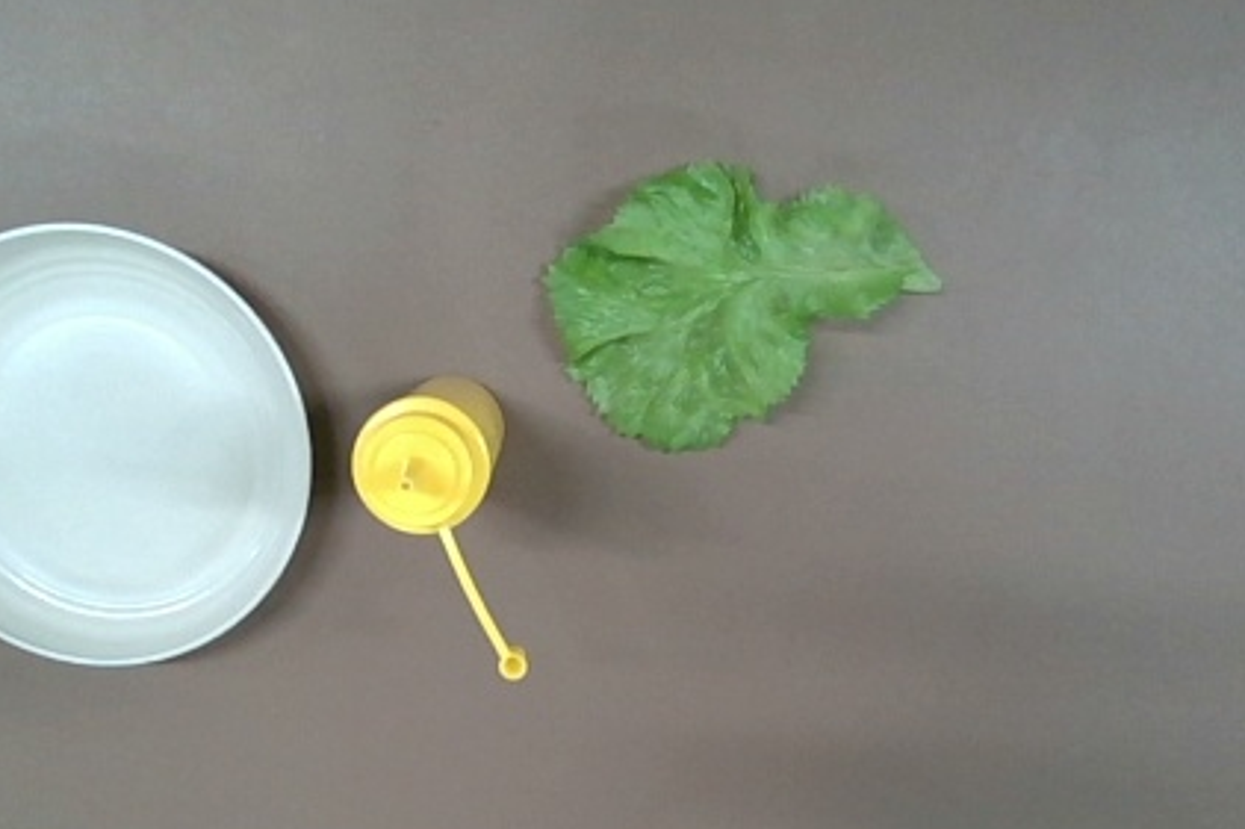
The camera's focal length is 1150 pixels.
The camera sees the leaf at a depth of 51cm.
